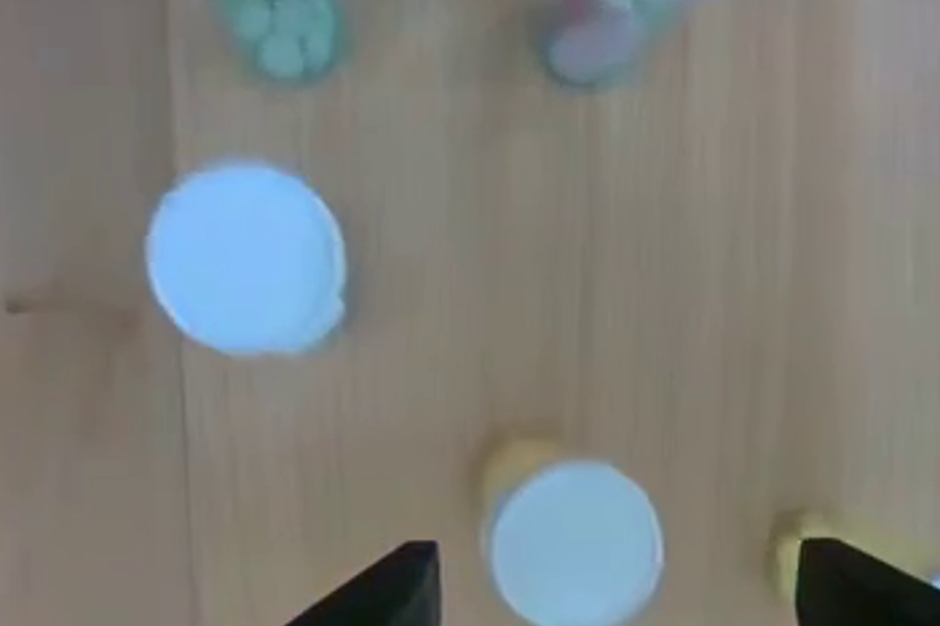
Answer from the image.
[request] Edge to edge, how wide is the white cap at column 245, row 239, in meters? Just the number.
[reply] 0.026
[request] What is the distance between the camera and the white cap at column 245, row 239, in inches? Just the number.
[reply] 4.7
